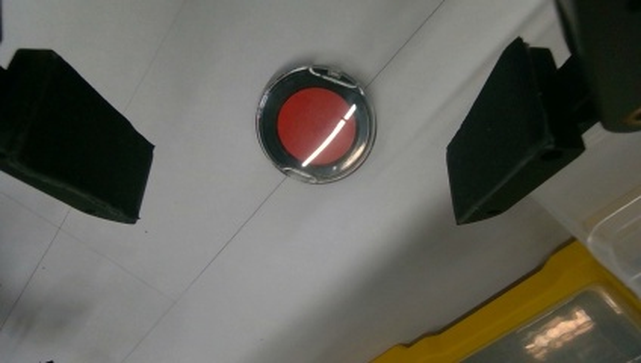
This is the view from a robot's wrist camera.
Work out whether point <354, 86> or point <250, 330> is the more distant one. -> point <250, 330>
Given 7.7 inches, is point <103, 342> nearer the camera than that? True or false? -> false
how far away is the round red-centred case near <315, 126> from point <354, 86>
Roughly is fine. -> 1 inch
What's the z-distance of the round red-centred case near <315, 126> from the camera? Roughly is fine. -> 7 inches
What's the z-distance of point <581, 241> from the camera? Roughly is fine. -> 7 inches
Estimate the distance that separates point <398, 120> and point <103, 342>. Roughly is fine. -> 12 inches
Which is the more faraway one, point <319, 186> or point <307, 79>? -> point <319, 186>
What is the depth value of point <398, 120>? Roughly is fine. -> 7 inches
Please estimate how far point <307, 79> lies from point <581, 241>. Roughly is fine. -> 7 inches
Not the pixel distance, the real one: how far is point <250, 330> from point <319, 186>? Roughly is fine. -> 5 inches
